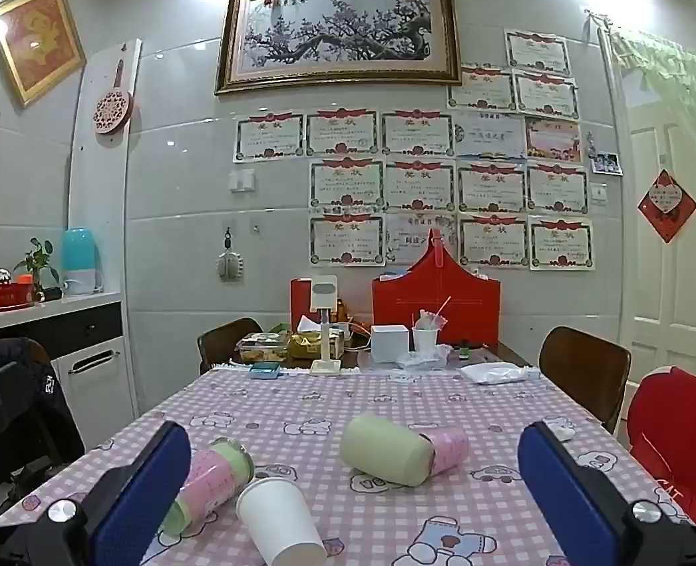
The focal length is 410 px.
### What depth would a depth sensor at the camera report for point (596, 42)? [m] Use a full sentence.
Relative to the camera, point (596, 42) sits at a depth of 1.3m.

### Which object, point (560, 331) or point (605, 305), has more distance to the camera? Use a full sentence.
Of the two, point (560, 331) and point (605, 305), the farther is point (605, 305).

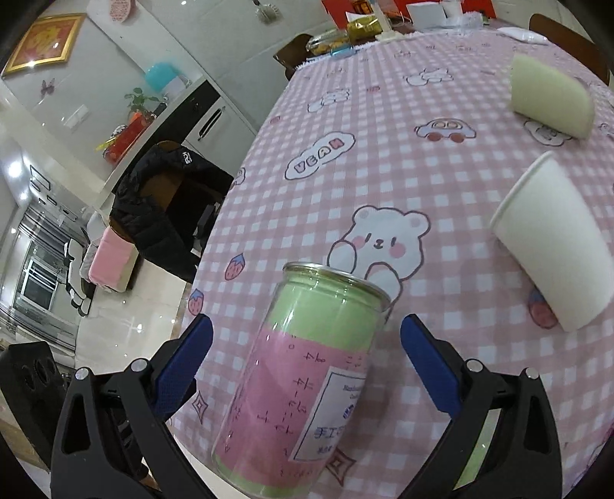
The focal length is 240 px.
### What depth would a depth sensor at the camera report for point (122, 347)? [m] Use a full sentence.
Relative to the camera, point (122, 347) sits at a depth of 1.8m.

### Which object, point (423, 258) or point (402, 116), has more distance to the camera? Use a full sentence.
Of the two, point (423, 258) and point (402, 116), the farther is point (402, 116).

